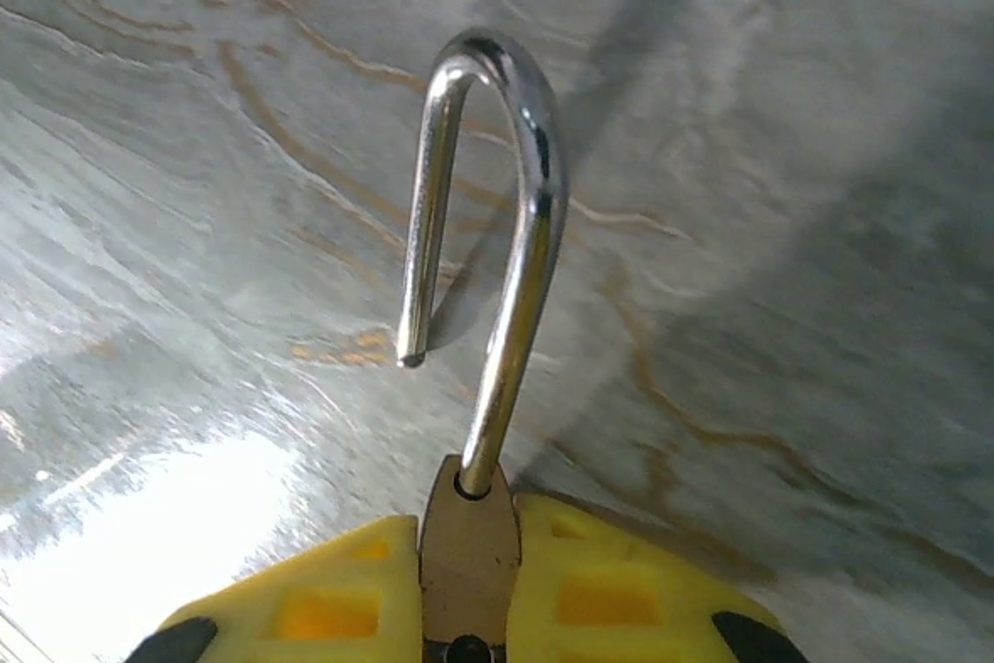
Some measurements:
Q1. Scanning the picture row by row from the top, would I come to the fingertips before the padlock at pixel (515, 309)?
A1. no

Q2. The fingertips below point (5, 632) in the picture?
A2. no

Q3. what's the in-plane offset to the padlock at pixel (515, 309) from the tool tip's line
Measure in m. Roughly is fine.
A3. right by 0.01, up by 0.04

